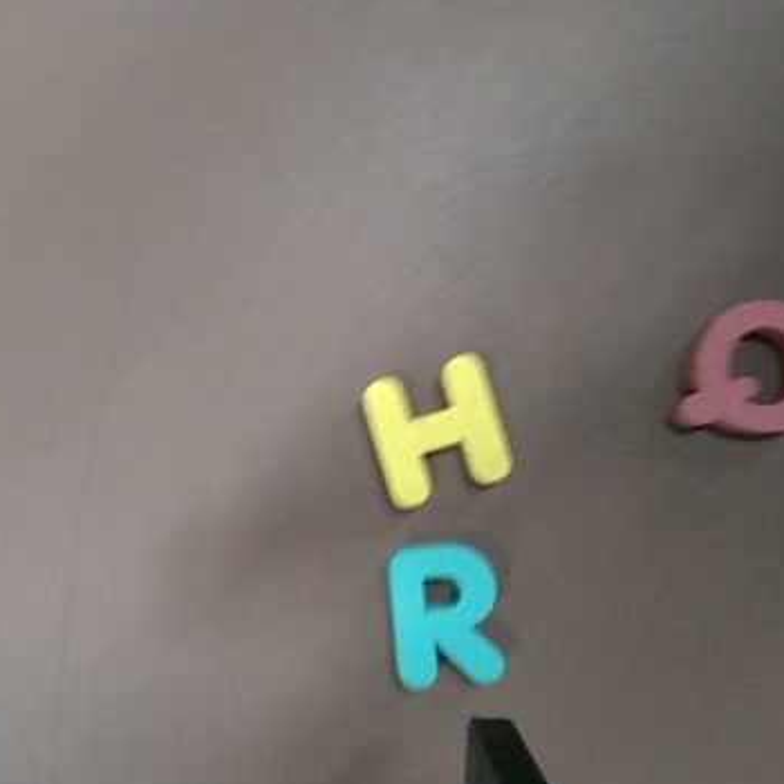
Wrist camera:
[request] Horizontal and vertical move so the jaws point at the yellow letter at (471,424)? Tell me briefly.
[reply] I'd say 6.0 centimetres right and 6.0 centimetres up.
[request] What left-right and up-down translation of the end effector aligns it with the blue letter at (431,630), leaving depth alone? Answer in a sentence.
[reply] Move 5.0 centimetres right and 1.0 centimetres up to align with the blue letter at (431,630).
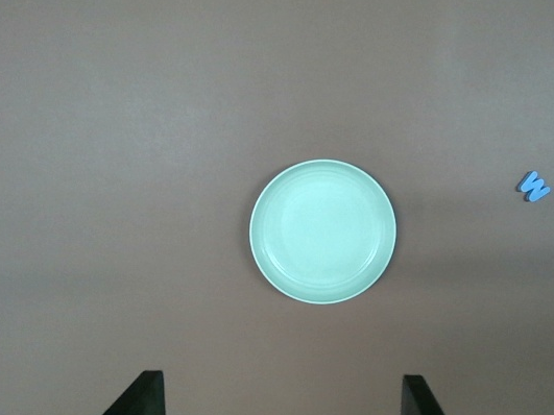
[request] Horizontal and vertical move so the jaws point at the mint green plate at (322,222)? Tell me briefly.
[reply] I'd say 2.9 centimetres right and 5.4 centimetres up.
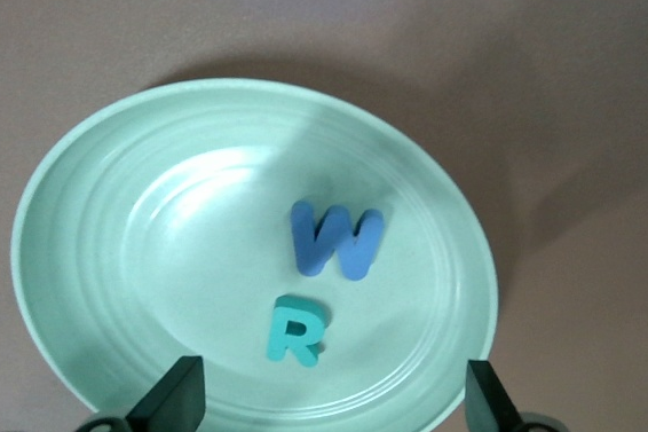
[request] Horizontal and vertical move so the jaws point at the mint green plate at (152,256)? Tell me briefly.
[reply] I'd say 8.5 centimetres left and 4.0 centimetres up.
